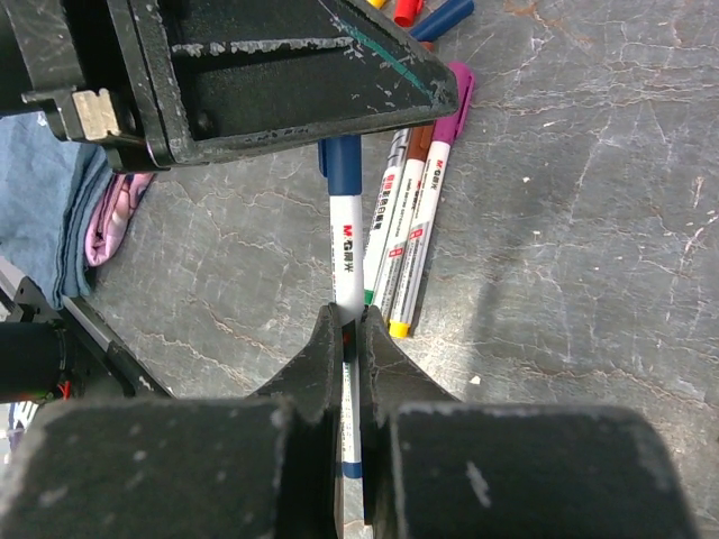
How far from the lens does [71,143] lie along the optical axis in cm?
33.3

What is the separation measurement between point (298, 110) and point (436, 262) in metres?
0.12

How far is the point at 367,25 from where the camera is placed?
0.389 ft

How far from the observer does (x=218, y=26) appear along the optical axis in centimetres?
10.7

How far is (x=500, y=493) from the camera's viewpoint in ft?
0.10

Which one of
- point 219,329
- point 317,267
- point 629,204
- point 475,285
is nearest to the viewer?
point 629,204

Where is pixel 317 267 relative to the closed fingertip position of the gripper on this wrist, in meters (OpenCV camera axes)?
(-0.023, -0.019, 0.107)

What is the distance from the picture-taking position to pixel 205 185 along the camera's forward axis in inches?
12.38

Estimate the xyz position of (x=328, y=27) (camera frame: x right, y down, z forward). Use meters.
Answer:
(-0.008, -0.065, 0.116)

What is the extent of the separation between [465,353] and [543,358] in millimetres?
34

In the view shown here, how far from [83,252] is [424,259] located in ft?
0.91

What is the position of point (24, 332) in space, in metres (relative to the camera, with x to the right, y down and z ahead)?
(-0.256, 0.047, 0.331)

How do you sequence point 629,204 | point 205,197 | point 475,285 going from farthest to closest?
point 205,197 > point 475,285 > point 629,204

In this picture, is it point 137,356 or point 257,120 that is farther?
point 137,356

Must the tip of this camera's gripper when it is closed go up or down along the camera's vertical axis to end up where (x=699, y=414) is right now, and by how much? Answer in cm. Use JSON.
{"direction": "down", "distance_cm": 3.7}

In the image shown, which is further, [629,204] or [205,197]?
[205,197]

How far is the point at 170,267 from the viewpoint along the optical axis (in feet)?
1.05

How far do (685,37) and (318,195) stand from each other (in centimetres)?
18.7

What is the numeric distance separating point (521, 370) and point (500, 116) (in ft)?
0.40

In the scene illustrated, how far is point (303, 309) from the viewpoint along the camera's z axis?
257 millimetres

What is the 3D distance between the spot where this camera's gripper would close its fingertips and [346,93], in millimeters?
72

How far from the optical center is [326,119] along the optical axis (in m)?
0.12

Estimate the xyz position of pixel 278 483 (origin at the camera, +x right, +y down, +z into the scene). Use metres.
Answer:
(-0.006, 0.015, 0.031)

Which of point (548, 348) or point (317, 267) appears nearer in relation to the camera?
point (548, 348)

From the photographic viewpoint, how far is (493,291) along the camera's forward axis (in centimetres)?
20.5

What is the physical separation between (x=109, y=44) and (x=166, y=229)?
25.1cm

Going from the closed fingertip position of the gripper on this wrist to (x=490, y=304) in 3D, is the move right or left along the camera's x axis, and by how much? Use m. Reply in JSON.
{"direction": "right", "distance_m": 0.063}
